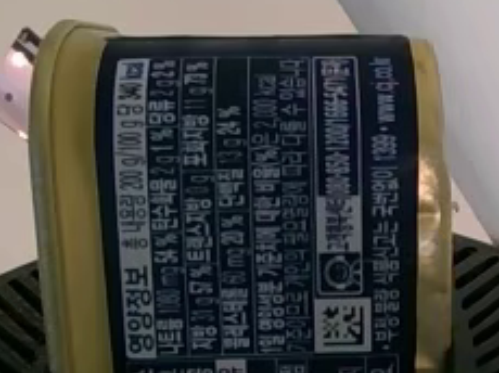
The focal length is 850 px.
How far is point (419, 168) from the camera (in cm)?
9.8
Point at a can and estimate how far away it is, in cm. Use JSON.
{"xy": [270, 356], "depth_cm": 10.1}
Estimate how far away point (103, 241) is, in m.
0.097
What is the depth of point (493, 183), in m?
0.931
